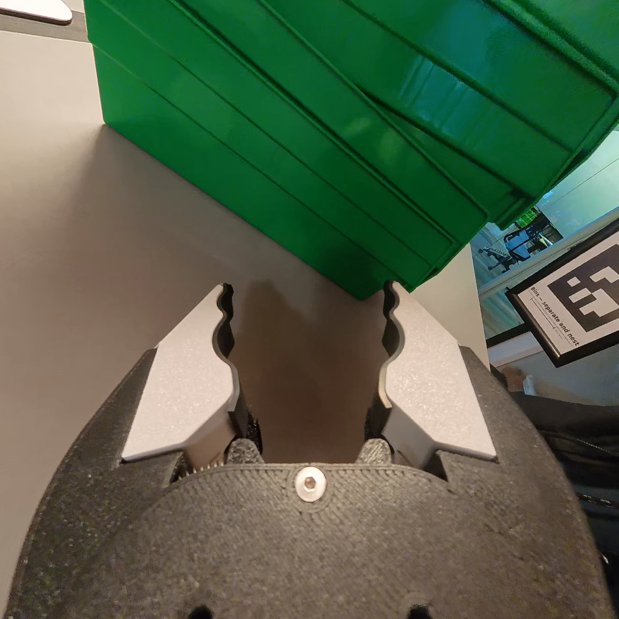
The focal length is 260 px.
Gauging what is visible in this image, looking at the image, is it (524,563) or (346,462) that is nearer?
(524,563)

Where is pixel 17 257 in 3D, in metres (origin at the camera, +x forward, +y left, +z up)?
(0.128, 0.144, 0.026)

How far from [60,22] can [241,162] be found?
0.242 meters

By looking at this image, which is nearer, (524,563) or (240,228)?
(524,563)

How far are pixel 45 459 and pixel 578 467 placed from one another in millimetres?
459

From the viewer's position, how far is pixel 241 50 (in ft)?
0.461

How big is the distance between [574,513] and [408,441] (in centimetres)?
3.1

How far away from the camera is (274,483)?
1.99 inches

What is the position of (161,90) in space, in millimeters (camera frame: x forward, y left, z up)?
(171, 97, 144)

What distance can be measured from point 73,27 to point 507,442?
1.452ft

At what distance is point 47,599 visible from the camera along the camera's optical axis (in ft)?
0.133

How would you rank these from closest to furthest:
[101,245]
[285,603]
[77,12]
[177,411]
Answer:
[285,603]
[177,411]
[101,245]
[77,12]

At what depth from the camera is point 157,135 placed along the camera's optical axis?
196 mm

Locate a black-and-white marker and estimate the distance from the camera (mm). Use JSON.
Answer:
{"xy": [569, 301], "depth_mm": 648}

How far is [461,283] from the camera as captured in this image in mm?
454

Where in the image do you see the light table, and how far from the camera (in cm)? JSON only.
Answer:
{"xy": [67, 201], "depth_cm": 15.6}

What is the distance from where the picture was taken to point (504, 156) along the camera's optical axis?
0.426ft

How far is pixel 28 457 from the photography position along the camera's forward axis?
0.320 ft

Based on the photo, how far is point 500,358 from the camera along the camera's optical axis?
7.231 ft
